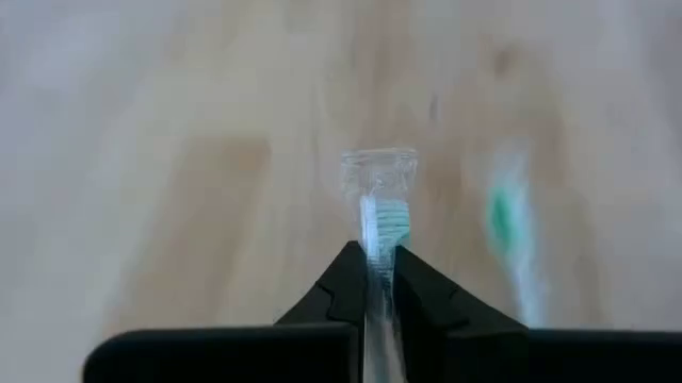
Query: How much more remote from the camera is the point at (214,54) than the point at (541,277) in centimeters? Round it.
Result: 8 centimetres
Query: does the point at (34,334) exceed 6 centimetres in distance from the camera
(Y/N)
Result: Y
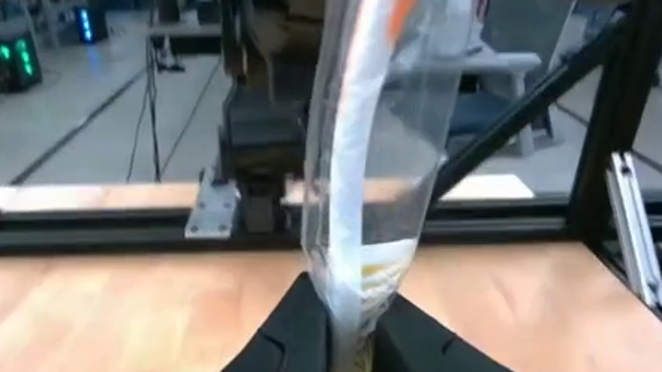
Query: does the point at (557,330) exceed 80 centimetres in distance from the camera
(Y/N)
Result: N
